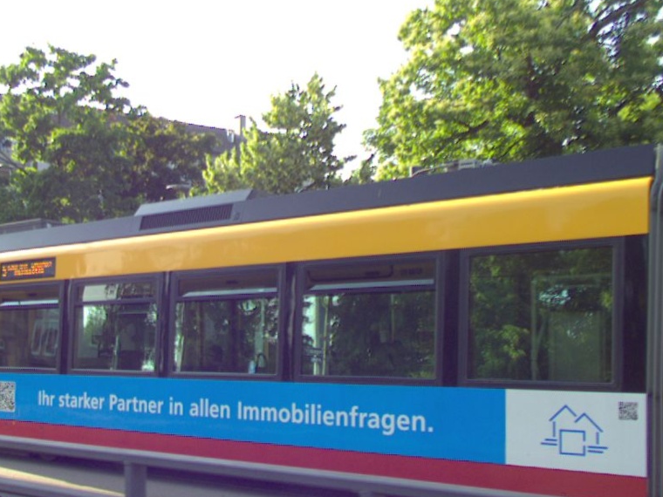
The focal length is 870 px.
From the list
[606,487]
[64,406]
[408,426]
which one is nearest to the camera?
[606,487]

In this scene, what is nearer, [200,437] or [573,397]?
[573,397]

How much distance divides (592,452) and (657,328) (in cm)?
110

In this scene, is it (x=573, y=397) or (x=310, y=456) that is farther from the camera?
(x=310, y=456)

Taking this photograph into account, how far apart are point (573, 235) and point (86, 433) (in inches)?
246

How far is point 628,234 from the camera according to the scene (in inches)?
308

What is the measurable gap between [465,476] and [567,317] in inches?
64.3

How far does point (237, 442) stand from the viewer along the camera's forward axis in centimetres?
949

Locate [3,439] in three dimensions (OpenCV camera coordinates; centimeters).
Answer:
(-460, 261, 1153)

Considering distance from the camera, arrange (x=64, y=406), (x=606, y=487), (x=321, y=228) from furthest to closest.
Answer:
(x=64, y=406)
(x=321, y=228)
(x=606, y=487)

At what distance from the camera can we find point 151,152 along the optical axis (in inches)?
1418

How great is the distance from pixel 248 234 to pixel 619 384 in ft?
13.4

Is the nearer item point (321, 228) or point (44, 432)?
point (321, 228)

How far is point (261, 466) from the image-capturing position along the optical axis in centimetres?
928

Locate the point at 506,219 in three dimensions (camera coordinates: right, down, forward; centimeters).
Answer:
(151, -24, 832)

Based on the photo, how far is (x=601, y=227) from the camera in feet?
25.9

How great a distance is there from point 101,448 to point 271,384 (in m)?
2.73

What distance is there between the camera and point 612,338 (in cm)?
800

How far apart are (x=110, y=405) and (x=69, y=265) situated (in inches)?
77.9

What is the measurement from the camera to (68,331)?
436 inches

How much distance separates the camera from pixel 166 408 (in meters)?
10.0

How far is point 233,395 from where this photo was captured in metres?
9.57

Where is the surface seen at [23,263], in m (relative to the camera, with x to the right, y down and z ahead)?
(-4.36, 0.18, 11.87)
